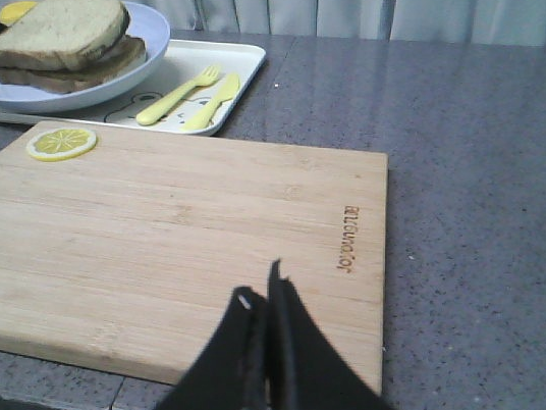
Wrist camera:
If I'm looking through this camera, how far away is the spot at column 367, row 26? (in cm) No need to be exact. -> 73 cm, roughly.
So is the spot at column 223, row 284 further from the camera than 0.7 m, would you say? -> no
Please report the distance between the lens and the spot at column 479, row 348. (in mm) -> 288 mm from the camera.
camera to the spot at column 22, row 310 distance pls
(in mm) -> I'd say 287 mm.
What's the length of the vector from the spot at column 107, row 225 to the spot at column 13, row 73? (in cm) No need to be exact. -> Estimated: 27 cm.
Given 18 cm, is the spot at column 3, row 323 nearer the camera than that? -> no
